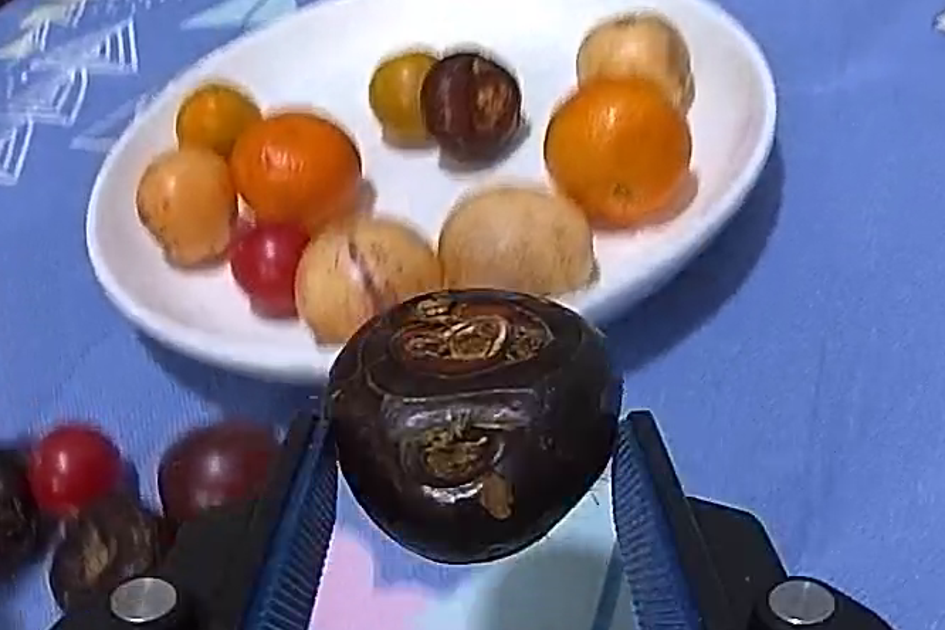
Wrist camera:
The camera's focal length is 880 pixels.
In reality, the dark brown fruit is 4cm wide.
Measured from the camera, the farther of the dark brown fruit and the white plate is the white plate.
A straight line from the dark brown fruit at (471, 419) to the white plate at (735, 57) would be 24cm long.
